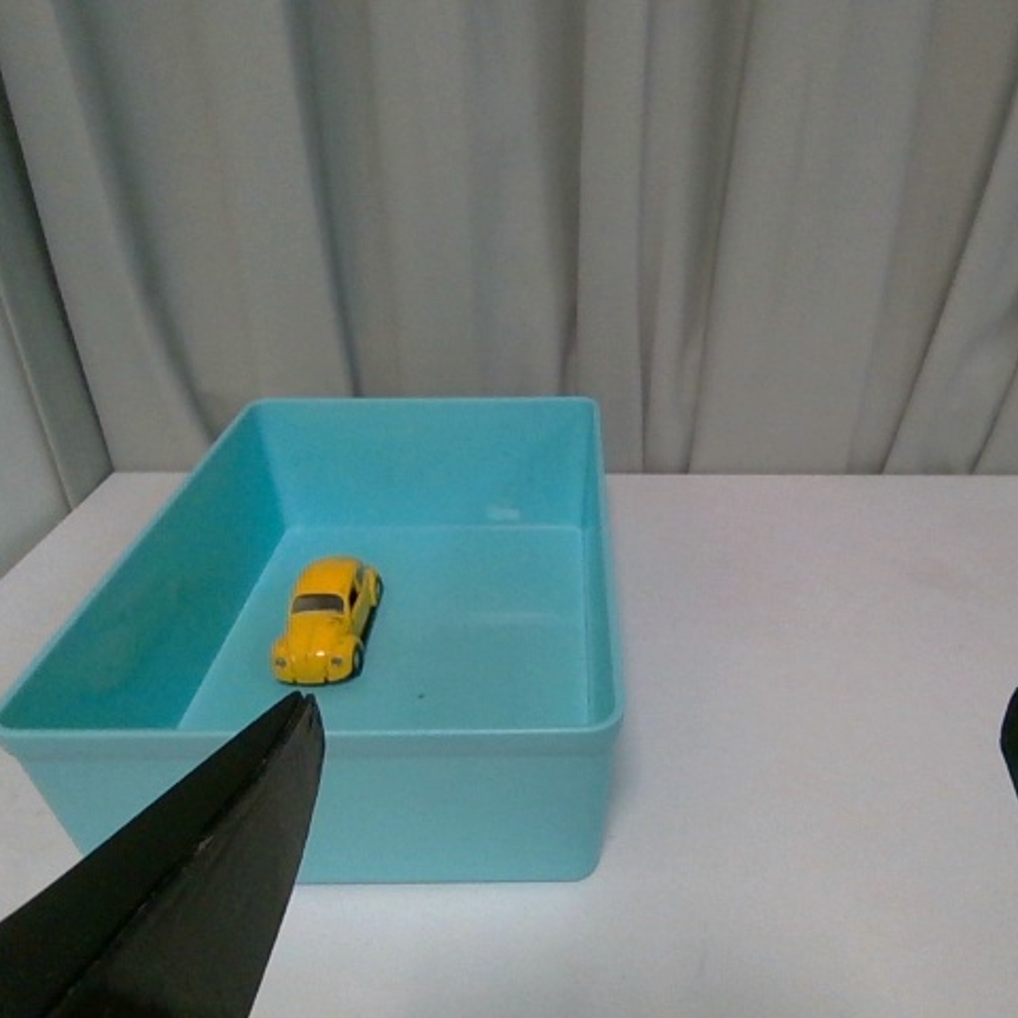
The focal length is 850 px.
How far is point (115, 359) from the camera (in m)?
0.611
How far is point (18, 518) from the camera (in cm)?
57.8
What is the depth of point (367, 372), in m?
0.636
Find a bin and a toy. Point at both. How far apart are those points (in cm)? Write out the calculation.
Bin: pixel (535, 787), depth ≈ 32.9 cm
Toy: pixel (331, 616), depth ≈ 46.3 cm
Offset in the image plane ≈ 12.8 cm
Depth offset = 46.3 − 32.9 = 13.4 cm
Distance = √(offset in the image plane² + depth offset²) = √(12.8² + 13.4²) = 18.5 cm
